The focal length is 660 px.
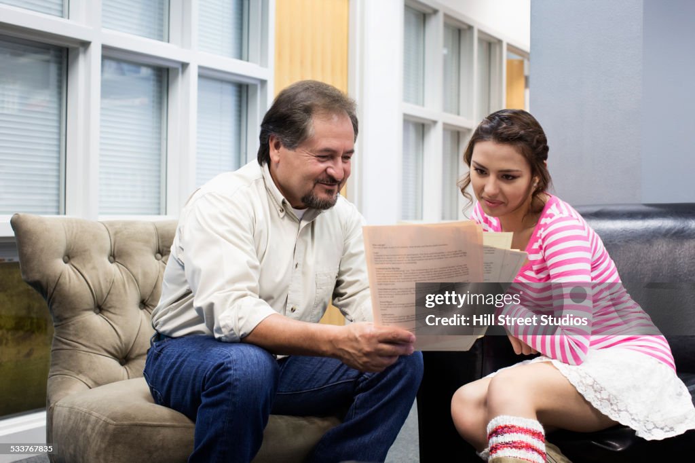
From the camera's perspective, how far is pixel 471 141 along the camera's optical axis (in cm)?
172

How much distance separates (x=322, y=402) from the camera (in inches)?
65.4

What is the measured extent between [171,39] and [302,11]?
99cm

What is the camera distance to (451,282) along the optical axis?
50.8 inches

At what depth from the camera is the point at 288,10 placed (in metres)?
3.79

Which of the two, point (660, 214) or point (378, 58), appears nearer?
point (660, 214)

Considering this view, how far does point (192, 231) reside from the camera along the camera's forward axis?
1.59m

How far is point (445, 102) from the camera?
5.80 m

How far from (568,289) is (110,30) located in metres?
2.25

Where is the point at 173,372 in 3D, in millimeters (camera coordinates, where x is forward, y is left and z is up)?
(1529, 405, -327)

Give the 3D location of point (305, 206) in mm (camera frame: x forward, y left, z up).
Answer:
(1768, 114, 68)

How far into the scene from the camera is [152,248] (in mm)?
2121

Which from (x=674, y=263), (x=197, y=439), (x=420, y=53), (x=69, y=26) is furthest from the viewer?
(x=420, y=53)

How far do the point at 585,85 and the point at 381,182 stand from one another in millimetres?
1838

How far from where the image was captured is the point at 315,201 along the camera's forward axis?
5.64ft

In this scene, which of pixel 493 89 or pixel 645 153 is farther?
pixel 493 89

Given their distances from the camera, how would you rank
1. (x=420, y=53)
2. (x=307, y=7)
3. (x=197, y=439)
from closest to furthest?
(x=197, y=439)
(x=307, y=7)
(x=420, y=53)

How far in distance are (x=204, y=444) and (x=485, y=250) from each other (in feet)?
2.36

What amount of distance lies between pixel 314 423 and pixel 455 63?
4.79 meters

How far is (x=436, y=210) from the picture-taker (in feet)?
18.3

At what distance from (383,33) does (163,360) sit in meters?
3.35

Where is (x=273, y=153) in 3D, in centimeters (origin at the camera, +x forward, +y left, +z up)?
(176, 20, 21)

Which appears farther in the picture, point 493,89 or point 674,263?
point 493,89
